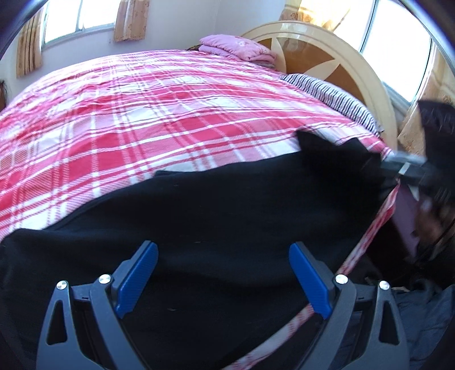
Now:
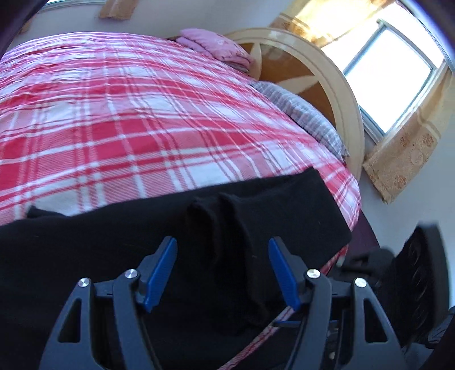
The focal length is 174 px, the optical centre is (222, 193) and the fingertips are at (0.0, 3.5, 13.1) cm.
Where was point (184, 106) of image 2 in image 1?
[242, 103]
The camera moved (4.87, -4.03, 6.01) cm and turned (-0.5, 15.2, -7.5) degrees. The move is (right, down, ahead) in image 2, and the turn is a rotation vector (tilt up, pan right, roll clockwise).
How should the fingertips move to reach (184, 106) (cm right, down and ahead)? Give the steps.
Same point in image 1: (242, 103)
Lens distortion: too large to triangulate
Estimated depth ~ 28.1 cm
Right of the camera ~ -6.8 cm
Down from the camera ~ -15.8 cm
From the fingertips = (right, down, depth) - fingertips = (-6.8, -15.8, 28.1) - (0.0, 3.5, 13.1) = (-6.8, -19.3, 15.0) cm
Between the fingers? no
